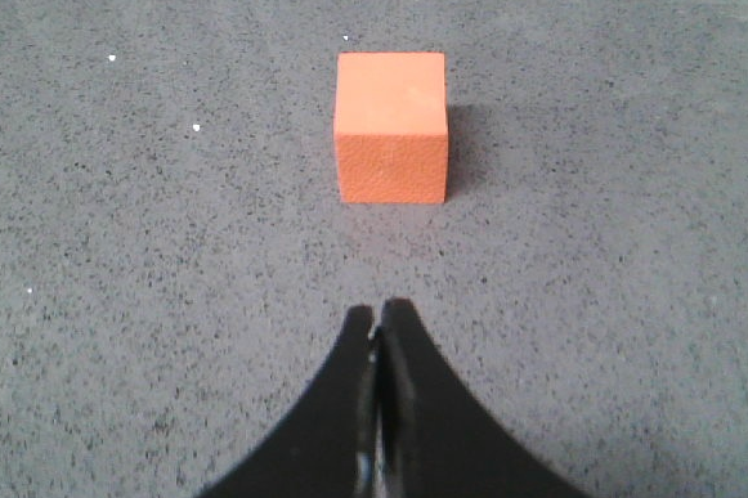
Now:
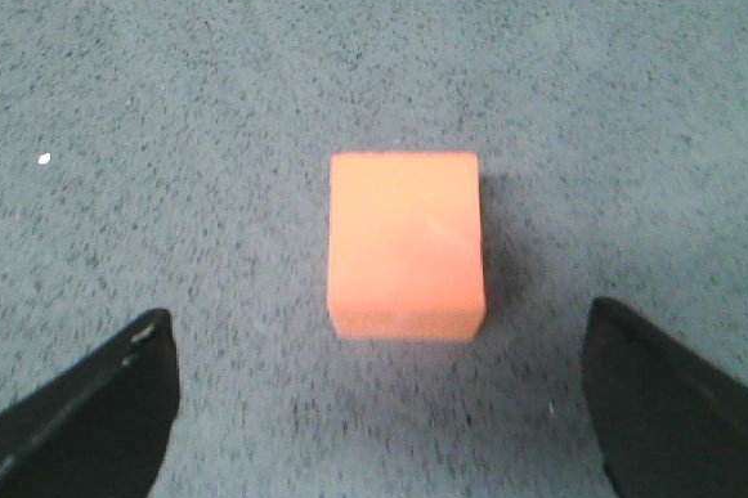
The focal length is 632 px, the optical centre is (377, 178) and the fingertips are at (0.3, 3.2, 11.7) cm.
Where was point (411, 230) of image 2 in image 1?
[395, 92]
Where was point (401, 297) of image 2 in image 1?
[386, 128]
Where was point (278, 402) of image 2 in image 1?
[293, 242]
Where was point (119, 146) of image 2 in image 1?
[176, 89]
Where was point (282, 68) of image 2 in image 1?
[302, 43]
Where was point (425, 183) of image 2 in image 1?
[406, 67]
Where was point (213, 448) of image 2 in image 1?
[241, 271]
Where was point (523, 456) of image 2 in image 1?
[483, 274]
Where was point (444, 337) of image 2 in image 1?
[423, 201]
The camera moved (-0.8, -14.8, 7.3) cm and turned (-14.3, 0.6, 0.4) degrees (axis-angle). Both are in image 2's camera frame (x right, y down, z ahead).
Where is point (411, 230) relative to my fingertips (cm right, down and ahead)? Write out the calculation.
Match in image 1: (395, 92)
Lens distortion: small
Corrected for the turn = (395, 92) rotated by (14.3, -0.6, -0.4) degrees = (388, -78)
Disparity in y = -78 - 230 = -308 px
Pixels from centre = -78 - 178 = -256 px
Depth = (focal length * move down - pixels from centre * move ahead) / disparity = (632 * (-14.8) - (-256) * 7.3) / (-308) = (-9353.6 - (-1868.8)) / (-308) = -7484.8 / (-308) = 24.3 cm
Right of the camera = (x - centre x) * depth / focal length = (411 - 377) * 24.3 / 632 = 1.3 cm
Down from the camera = (y - centre y) * depth / focal length = (230 - 178) * 24.3 / 632 = 2.0 cm
Offset = (right, down, depth) - fingertips = (1.3, 2.0, 24.3) - (0.3, 3.2, 11.7) = (1.0, -1.2, 12.6) cm
Between the fingers? no
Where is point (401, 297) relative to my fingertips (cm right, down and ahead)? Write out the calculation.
Match in image 1: (386, 128)
Lens distortion: small
Corrected for the turn = (386, 128) rotated by (14.3, -0.6, -0.4) degrees = (379, -37)
Disparity in y = -37 - 297 = -334 px
Pixels from centre = -37 - 178 = -215 px
Depth = (focal length * move down - pixels from centre * move ahead) / disparity = (632 * (-14.8) - (-215) * 7.3) / (-334) = (-9353.6 - (-1569.5)) / (-334) = -7784.1 / (-334) = 23.3 cm
Right of the camera = (x - centre x) * depth / focal length = (401 - 377) * 23.3 / 632 = 0.9 cm
Down from the camera = (y - centre y) * depth / focal length = (297 - 178) * 23.3 / 632 = 4.4 cm
Offset = (right, down, depth) - fingertips = (0.9, 4.4, 23.3) - (0.3, 3.2, 11.7) = (0.6, 1.2, 11.6) cm
Between the fingers? no
